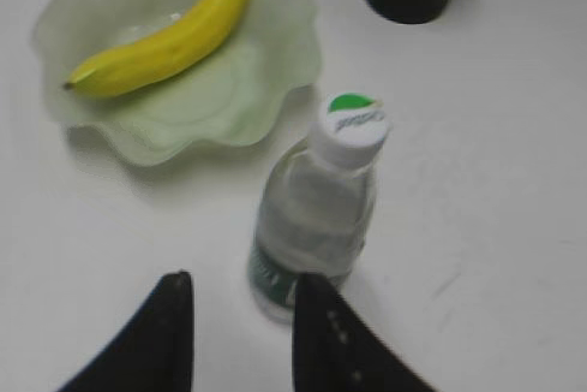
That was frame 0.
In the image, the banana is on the left.
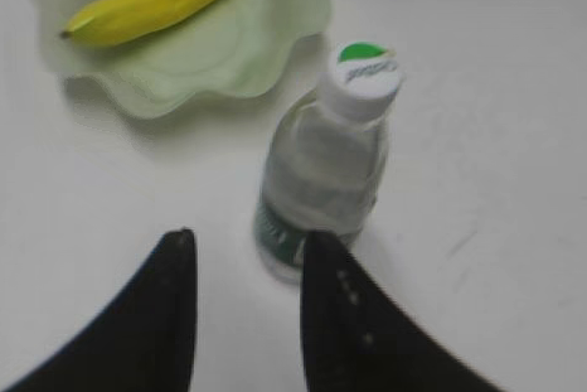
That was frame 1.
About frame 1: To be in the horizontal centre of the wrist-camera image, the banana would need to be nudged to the right.
